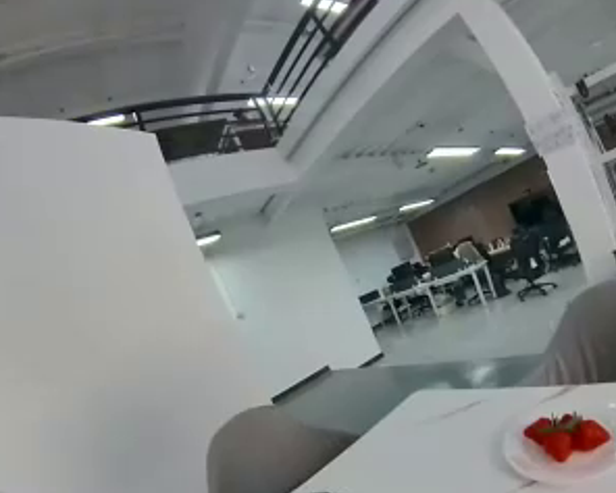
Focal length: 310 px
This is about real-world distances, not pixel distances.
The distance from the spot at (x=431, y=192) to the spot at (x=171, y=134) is 4.62 m.
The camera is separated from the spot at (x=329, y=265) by 4.83 m.
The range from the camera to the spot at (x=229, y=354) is 1.20 m.
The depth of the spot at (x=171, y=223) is 1.33 m.
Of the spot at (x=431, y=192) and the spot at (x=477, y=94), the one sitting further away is the spot at (x=431, y=192).
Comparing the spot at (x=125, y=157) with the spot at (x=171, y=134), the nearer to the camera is the spot at (x=125, y=157).
